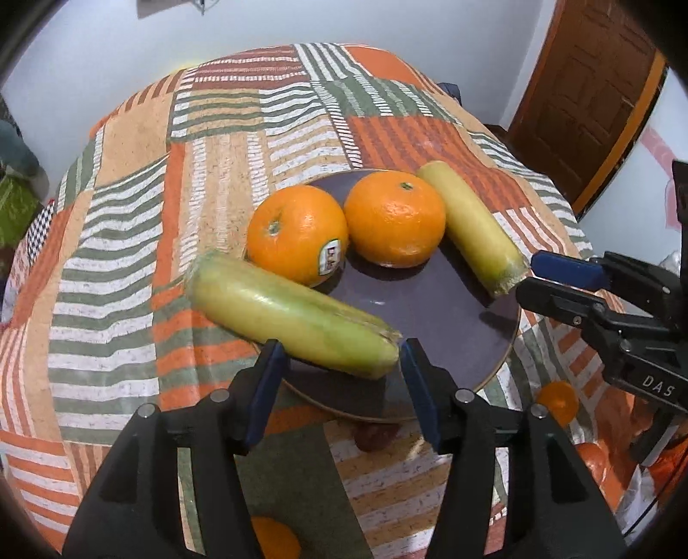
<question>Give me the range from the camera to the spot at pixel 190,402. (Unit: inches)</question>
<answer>4.9in</answer>
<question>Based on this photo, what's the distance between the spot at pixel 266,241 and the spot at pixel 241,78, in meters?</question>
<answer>0.342m</answer>
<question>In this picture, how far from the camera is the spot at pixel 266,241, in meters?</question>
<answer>0.139m</answer>
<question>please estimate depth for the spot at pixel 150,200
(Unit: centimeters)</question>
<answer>20.9cm</answer>
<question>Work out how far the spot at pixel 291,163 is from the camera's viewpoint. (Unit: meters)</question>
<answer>0.244m</answer>
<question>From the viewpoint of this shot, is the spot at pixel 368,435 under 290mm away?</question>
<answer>yes</answer>
